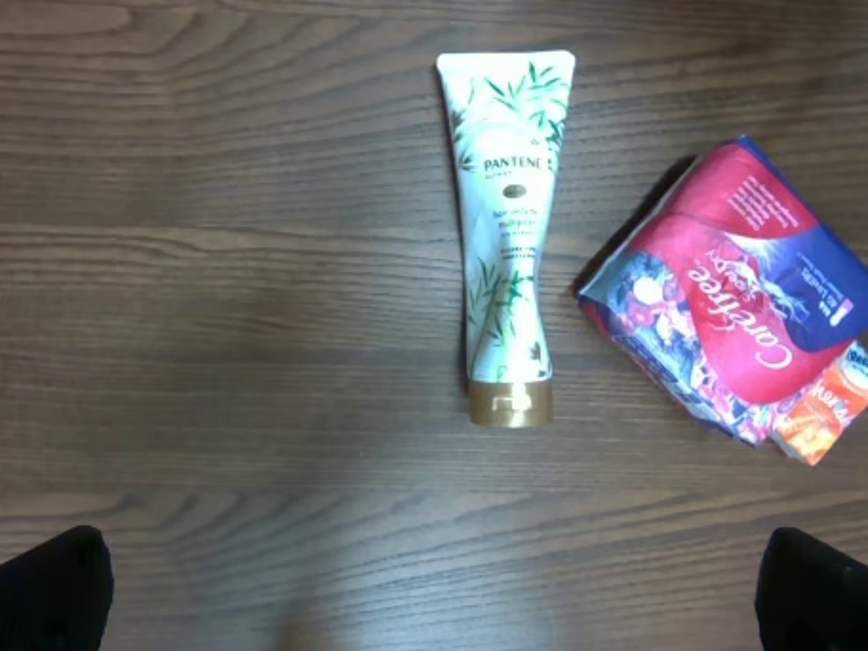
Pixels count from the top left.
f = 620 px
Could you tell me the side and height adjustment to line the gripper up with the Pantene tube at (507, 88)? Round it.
right 5 cm, then up 5 cm

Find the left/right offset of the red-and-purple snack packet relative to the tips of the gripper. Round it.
right 17 cm

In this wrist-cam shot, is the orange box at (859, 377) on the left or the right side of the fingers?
right

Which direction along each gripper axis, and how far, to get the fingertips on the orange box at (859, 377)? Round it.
right 26 cm, then down 10 cm, then forward 24 cm

